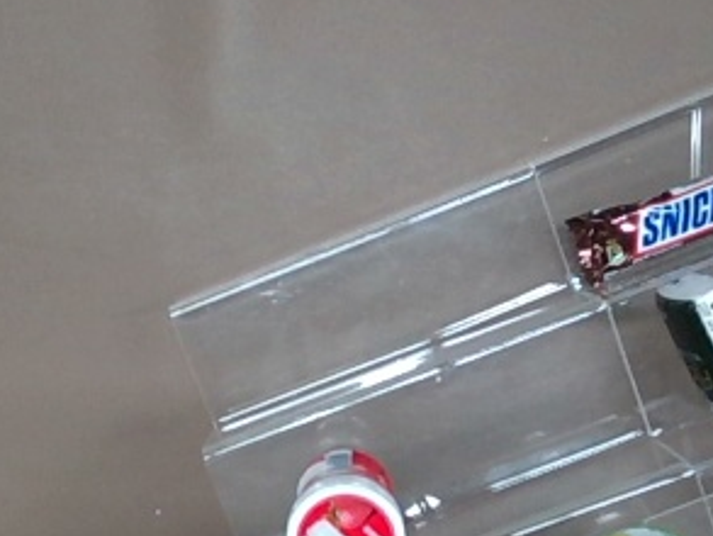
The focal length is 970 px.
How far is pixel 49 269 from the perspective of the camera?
57.6 centimetres

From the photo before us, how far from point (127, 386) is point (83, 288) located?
0.064m

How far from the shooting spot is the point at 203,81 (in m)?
0.573

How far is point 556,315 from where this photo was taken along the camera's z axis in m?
0.568

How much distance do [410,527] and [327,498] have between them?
8.09 inches

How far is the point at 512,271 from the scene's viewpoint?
57.4cm

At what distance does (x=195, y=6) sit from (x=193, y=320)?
0.180m

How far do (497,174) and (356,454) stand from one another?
20.4 centimetres

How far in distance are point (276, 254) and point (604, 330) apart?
0.198 metres

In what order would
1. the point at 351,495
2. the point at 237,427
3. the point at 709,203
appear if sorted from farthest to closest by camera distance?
the point at 237,427 > the point at 709,203 > the point at 351,495

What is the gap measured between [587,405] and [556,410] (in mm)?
19

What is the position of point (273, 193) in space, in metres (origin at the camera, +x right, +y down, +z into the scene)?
(-0.049, -0.043, 0.575)

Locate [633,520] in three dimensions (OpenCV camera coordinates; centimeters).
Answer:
(13.7, 12.4, 47.2)

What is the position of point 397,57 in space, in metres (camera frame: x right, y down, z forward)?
(0.023, -0.119, 0.573)

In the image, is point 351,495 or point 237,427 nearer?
point 351,495

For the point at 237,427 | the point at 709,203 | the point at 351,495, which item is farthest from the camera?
the point at 237,427

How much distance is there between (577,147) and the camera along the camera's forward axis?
1.880ft

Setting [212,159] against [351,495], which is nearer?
[351,495]

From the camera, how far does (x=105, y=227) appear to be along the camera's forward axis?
0.576 meters

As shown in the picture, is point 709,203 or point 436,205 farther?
point 436,205

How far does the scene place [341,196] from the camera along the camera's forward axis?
573mm

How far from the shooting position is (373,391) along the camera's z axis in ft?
1.873

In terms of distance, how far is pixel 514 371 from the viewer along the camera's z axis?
577 millimetres
